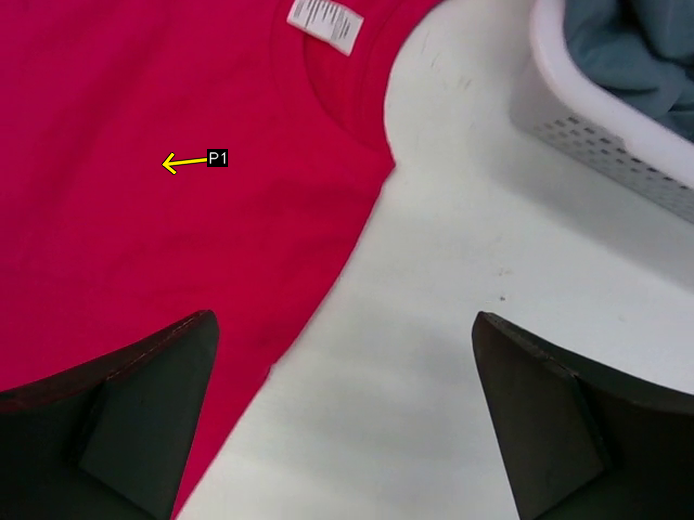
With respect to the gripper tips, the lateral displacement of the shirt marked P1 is ten centimetres to the left.
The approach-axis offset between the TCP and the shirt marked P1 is twelve centimetres.
